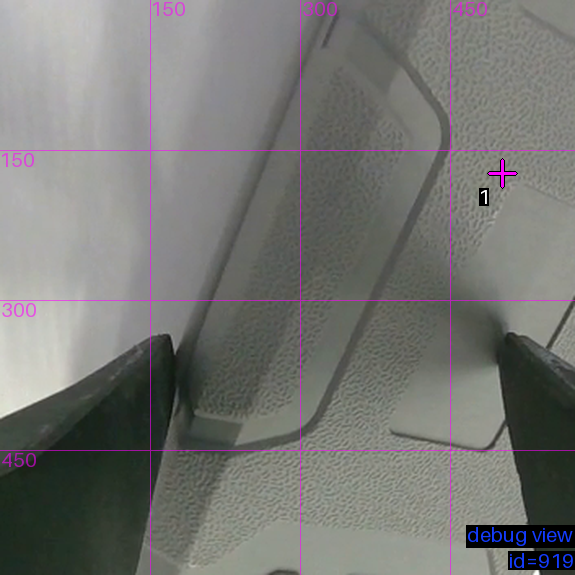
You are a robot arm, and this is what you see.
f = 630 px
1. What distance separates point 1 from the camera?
13.9 cm
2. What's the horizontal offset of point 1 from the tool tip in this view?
right: 3.7 cm
